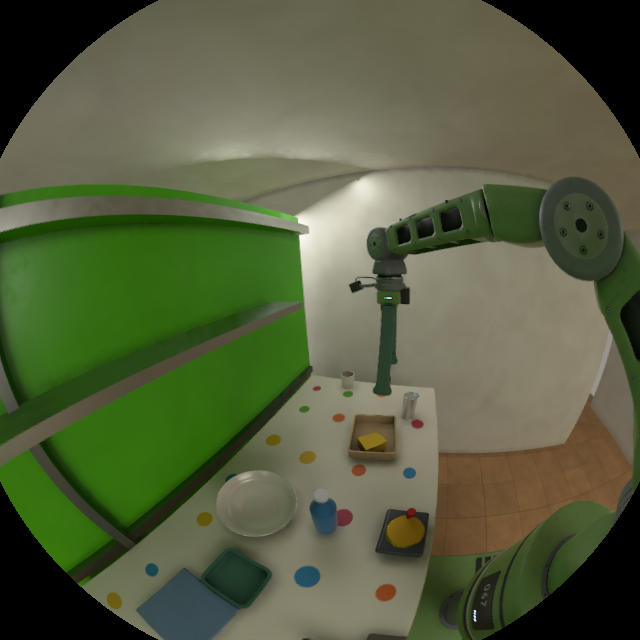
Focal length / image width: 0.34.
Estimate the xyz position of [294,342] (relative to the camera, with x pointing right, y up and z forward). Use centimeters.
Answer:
(-15.4, -13.6, 129.2)

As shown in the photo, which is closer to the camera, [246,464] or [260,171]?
[246,464]

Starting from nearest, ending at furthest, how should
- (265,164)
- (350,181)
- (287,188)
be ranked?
(265,164), (350,181), (287,188)

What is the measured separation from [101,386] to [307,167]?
4.484ft

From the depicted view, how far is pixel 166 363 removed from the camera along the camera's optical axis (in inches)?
14.85

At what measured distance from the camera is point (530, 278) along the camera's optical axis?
0.881 meters

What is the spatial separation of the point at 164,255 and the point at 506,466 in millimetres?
2517

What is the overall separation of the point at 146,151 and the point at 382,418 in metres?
1.577

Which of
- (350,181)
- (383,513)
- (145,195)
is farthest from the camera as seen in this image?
(350,181)

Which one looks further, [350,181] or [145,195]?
[350,181]

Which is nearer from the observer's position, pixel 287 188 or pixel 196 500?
pixel 196 500

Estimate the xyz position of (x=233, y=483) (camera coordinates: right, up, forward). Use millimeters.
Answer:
(-293, -554, 544)

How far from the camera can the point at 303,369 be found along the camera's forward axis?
4.634ft

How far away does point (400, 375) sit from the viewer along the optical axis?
141.0 centimetres

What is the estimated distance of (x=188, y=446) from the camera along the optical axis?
0.585 m

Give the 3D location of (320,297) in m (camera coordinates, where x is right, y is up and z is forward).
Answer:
(0.003, 0.157, 1.501)

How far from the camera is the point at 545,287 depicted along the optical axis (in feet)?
2.746

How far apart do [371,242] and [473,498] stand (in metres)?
1.811

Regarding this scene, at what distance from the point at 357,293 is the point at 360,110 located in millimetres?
1060

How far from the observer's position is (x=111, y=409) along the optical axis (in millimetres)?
353

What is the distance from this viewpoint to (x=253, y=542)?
360 mm

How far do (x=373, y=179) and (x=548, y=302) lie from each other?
1429 millimetres

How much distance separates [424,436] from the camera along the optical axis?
2.448 ft
